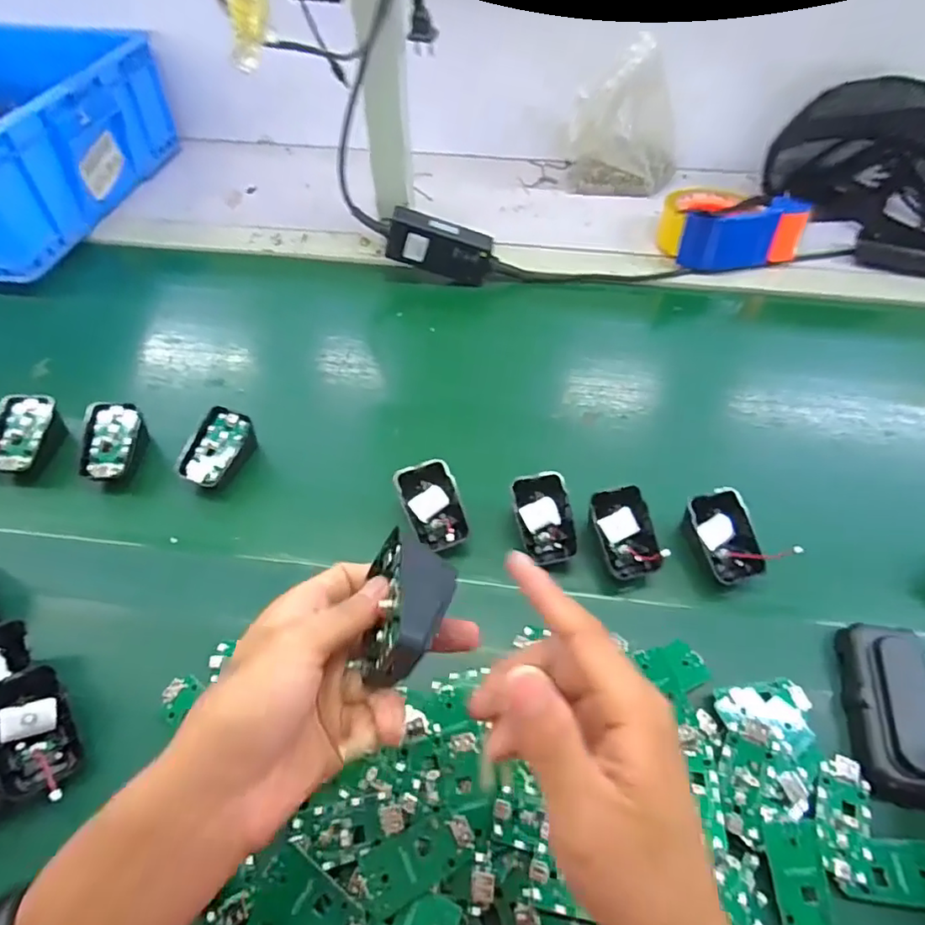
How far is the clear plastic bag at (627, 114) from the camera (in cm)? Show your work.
Edge pixels: (641, 32), (641, 197)
Physical size ≈ 21.1 cm
Size in the image = 197 - 32 = 165 px
Focal length ≈ 580 px
Distance from the camera = focal length × physical size / size in the image = 580 × 21.1 / 165 = 74.2 cm
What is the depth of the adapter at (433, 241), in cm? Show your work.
Edge pixels: (388, 231), (492, 265)
Physical size ≈ 12.5 cm
Size in the image = √((492 - 388)² + (265 - 231)²) = 109 px
Distance from the camera = focal length × physical size / size in the image = 580 × 12.5 / 109 = 66.5 cm
